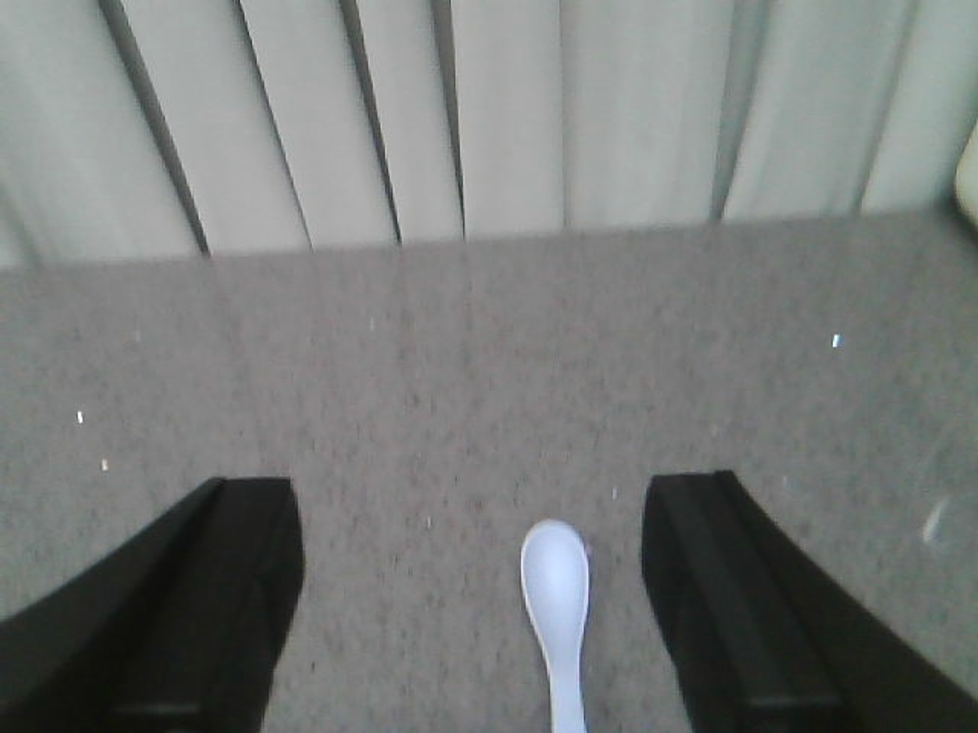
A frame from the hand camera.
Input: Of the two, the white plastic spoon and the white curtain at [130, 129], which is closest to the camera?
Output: white plastic spoon
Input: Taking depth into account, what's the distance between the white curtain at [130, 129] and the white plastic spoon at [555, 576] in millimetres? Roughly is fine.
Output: 501
